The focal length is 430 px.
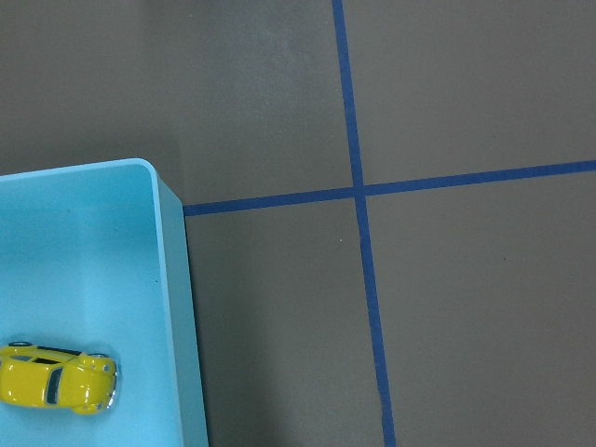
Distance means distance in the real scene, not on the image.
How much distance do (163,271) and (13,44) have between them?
1.008ft

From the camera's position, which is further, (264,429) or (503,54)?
(503,54)

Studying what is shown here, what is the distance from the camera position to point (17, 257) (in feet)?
1.309

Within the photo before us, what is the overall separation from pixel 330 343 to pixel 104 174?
0.784 ft

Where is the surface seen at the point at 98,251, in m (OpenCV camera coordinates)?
(-0.186, 0.028, 0.400)

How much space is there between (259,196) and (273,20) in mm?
176

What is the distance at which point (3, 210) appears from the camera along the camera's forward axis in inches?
14.92

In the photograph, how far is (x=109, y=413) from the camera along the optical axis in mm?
389

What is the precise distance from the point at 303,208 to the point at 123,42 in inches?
9.47

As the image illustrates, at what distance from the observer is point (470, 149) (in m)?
0.411

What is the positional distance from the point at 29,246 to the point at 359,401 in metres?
0.338

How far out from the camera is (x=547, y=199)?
40.7 cm

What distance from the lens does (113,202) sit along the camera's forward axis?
39.7 cm

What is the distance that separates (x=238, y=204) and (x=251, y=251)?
47 millimetres

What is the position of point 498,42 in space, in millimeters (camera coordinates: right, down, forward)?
(197, -177, 421)

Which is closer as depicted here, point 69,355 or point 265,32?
point 69,355

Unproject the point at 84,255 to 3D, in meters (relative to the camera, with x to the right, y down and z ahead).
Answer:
(-0.199, 0.031, 0.400)

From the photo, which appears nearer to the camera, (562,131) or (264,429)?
(264,429)

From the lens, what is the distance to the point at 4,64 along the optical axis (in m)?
0.418

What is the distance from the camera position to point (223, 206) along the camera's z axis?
1.331 ft

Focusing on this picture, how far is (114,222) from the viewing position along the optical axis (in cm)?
40.2
